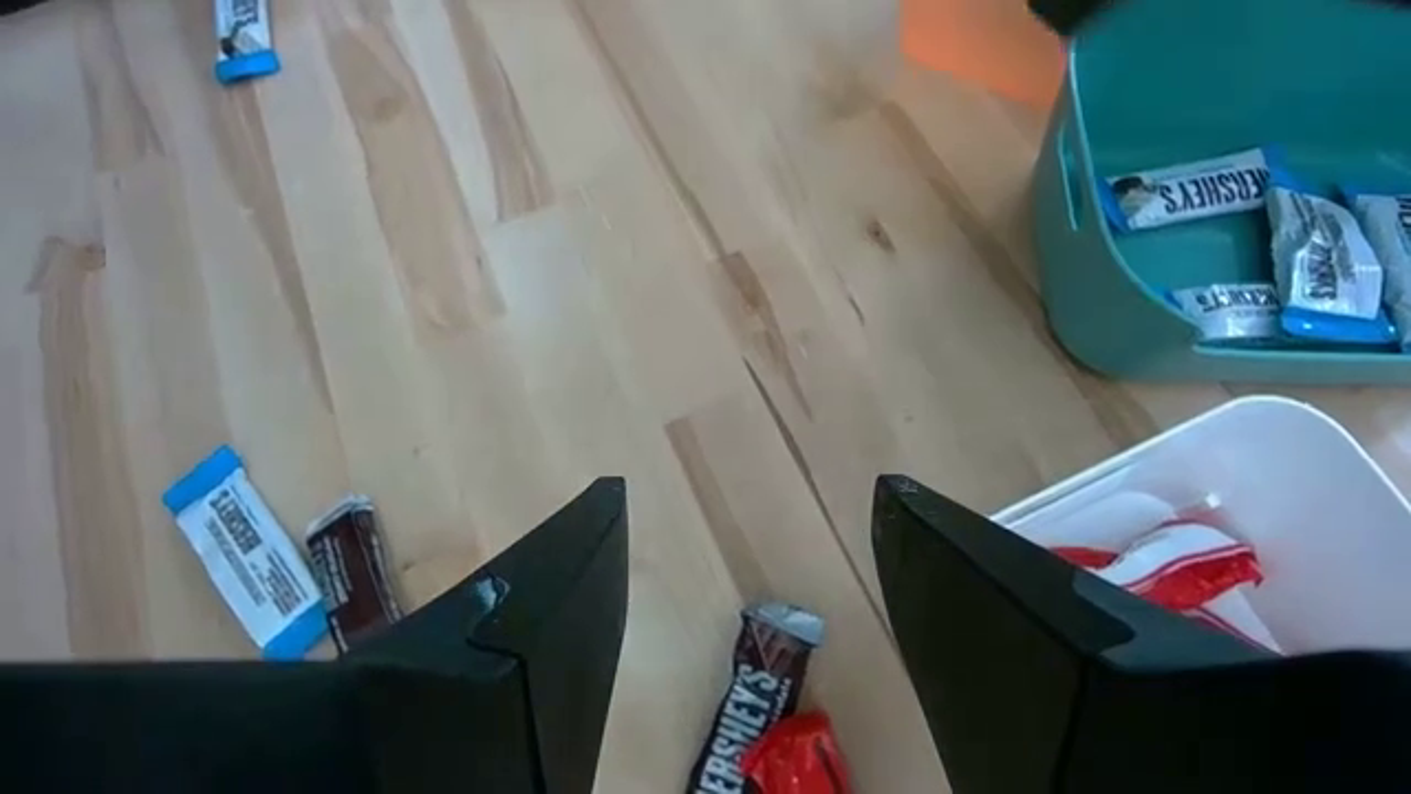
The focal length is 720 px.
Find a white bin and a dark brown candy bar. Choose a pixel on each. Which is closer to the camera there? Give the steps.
White bin: pixel (1315, 508), depth: about 22.1 cm
Dark brown candy bar: pixel (345, 541), depth: about 28.2 cm
Depths: 22.1 < 28.2
Answer: white bin
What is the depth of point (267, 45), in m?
0.39
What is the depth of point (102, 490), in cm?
30.8
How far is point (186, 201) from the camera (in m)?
0.36
